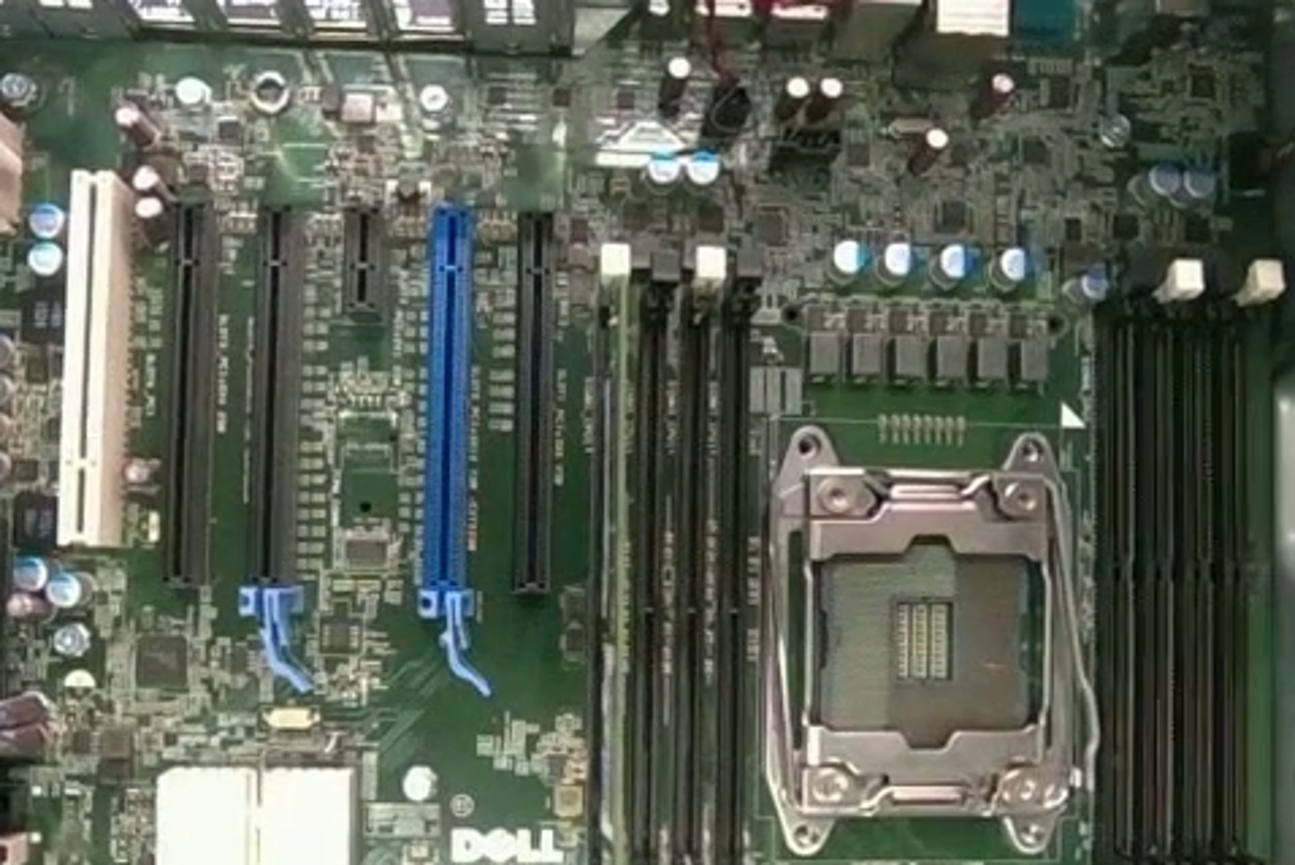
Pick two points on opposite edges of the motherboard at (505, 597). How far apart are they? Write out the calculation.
Physical span ≈ 30.4 cm
Edges: (11, 607), (1265, 584)
Apparent span = √((1265 − 11)² + (607 − 584)²) = 1254 px
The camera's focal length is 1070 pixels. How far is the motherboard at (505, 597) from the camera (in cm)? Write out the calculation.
Distance = focal length × physical span / apparent span = 1070 × 30.4 / 1254 = 25.9 cm
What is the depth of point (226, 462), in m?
0.26
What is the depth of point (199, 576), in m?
0.25
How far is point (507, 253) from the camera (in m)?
0.26
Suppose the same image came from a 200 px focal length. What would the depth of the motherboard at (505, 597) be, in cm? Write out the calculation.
Distance = focal length × physical span / apparent span = 200 × 30.4 / 1254 = 4.8 cm
